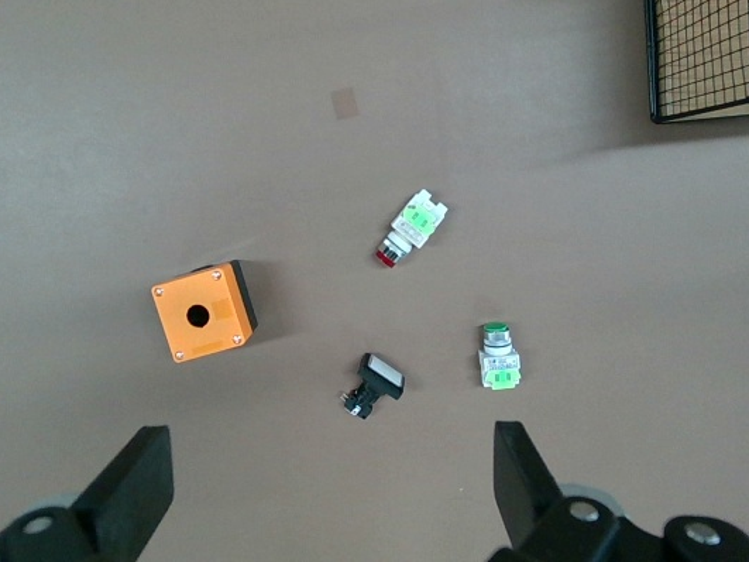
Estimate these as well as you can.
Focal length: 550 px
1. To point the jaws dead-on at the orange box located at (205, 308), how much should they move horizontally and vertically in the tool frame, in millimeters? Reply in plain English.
Go 148 mm to the left and 44 mm down.
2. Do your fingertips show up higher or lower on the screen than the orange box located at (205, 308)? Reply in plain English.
In the image, the fingertips appear lower than the orange box located at (205, 308).
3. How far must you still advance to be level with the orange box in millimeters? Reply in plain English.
Around 353 mm to go.
